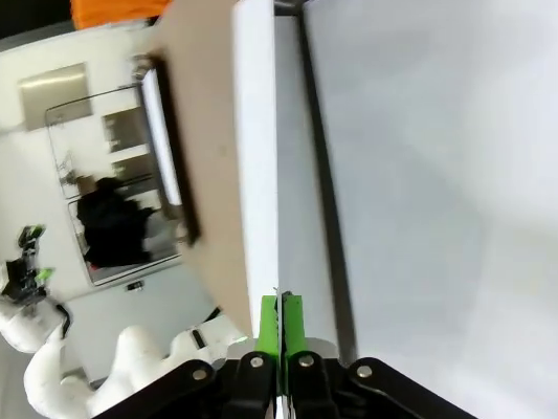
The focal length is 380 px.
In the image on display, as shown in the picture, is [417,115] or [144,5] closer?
[417,115]

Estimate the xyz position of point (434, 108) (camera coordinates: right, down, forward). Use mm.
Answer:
(75, -48, 167)

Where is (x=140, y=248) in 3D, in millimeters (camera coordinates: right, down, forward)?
(-1555, 446, 4058)

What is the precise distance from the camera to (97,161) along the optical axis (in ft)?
12.73

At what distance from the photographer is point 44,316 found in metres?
0.73

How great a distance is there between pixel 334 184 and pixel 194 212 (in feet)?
1.62

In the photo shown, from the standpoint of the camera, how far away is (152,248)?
4338mm

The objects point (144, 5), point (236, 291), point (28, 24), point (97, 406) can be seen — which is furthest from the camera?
point (28, 24)

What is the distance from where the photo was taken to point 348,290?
0.945 feet

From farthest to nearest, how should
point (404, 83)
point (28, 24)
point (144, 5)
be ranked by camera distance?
1. point (28, 24)
2. point (144, 5)
3. point (404, 83)

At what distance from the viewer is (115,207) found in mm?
3811

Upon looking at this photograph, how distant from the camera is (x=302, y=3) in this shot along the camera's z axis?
0.753 ft

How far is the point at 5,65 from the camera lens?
3.21 m

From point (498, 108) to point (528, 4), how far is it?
46mm

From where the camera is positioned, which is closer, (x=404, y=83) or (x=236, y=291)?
(x=404, y=83)

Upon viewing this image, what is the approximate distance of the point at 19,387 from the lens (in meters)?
2.95

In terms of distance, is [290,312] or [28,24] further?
[28,24]

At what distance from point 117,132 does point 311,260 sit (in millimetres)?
4095

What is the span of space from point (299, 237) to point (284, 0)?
0.617 feet

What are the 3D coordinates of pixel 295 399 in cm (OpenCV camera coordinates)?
(0.4, 4.7, 8.5)

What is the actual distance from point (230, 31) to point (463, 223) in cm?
30.0

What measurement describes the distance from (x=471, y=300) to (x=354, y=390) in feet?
0.39

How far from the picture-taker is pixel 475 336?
180 mm
